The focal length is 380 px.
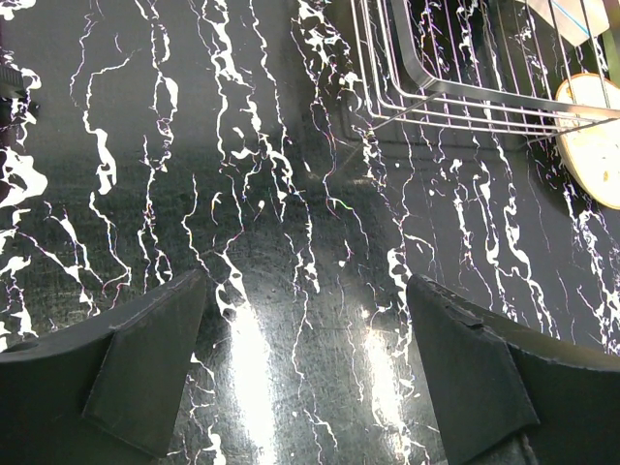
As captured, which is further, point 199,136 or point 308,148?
point 308,148

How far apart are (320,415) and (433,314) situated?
0.742 ft

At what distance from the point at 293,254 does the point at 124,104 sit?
0.18 meters

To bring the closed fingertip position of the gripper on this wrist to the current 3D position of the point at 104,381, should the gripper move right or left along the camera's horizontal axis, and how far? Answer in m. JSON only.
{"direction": "left", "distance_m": 0.041}

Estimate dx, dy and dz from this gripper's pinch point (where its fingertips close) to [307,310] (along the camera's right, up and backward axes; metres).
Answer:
(-0.001, -0.045, -0.176)

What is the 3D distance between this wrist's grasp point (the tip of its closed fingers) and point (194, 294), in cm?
4.2

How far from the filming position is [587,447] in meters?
0.06

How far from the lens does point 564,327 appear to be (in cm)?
44.0

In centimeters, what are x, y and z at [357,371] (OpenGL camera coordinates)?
(4.1, -11.9, -33.2)

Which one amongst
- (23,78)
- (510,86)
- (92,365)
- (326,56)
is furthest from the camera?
(510,86)

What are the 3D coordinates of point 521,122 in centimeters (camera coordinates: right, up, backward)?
(27.1, 14.6, -48.2)

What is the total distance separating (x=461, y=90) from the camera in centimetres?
29.0

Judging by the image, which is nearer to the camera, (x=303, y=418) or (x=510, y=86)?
(x=303, y=418)

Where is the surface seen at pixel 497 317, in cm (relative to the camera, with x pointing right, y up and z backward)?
(5.1, -2.2, -10.2)

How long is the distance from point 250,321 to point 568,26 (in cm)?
62.1

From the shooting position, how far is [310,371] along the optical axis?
31.6 cm

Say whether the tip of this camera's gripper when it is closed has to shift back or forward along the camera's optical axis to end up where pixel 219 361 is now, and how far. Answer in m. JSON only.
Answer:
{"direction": "forward", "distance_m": 0.141}

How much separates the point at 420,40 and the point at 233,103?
0.25m

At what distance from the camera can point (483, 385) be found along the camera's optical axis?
3.49 inches

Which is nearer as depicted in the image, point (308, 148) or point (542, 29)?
point (308, 148)

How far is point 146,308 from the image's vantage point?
0.10 meters

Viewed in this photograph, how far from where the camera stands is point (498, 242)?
427 millimetres

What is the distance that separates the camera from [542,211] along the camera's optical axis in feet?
1.53

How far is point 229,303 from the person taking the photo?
0.989 ft

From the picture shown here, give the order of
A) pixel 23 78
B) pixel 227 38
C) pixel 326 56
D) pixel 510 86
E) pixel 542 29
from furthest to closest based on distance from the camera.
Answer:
pixel 542 29
pixel 510 86
pixel 326 56
pixel 227 38
pixel 23 78

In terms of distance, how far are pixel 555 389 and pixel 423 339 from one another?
7.2cm
